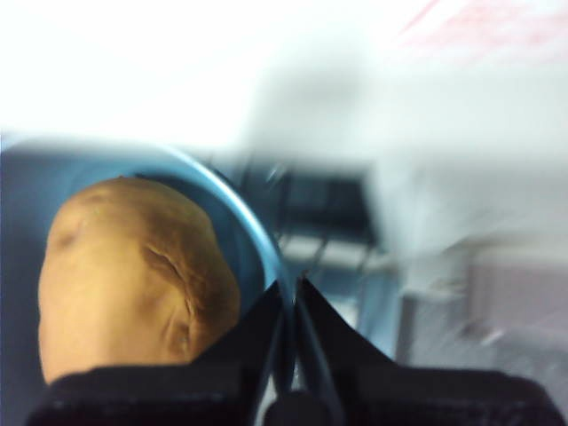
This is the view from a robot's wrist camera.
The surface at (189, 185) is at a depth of six inches.
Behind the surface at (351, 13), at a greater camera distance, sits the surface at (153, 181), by three inches.
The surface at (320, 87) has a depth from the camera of four inches.
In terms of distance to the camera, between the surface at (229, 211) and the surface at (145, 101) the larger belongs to the surface at (229, 211).
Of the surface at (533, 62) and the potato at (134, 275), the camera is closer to the surface at (533, 62).
